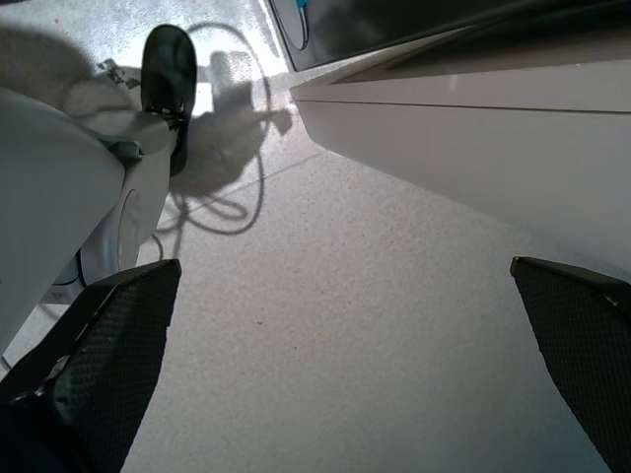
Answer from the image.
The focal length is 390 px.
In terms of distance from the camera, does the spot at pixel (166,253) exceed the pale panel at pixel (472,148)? Yes.
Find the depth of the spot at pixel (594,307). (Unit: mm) Depth: 72 mm.
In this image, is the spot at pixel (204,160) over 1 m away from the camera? No.
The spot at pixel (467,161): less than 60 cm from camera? Yes.
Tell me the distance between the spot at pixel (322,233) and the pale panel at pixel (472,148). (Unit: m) About 0.453 m.
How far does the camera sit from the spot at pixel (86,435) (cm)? Estimated at 6.5 cm.
